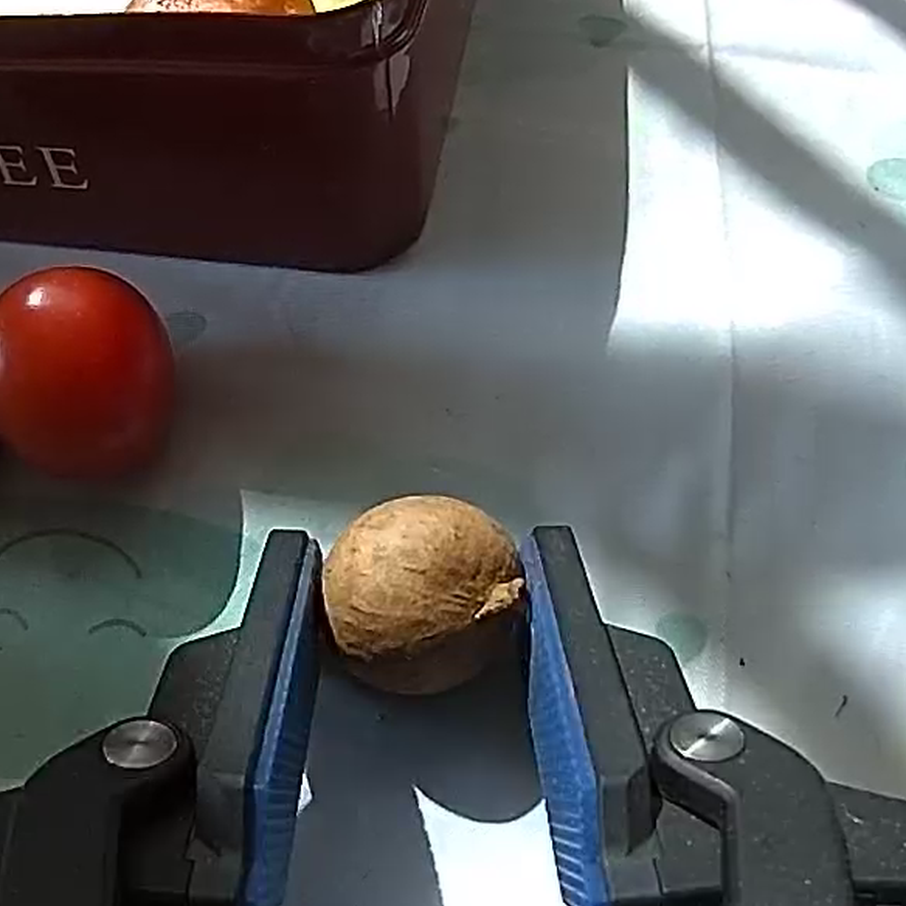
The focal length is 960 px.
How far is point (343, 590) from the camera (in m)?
0.11
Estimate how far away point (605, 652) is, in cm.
9.1
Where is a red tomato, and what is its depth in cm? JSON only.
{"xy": [73, 352], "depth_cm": 12.5}
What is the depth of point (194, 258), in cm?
16.8
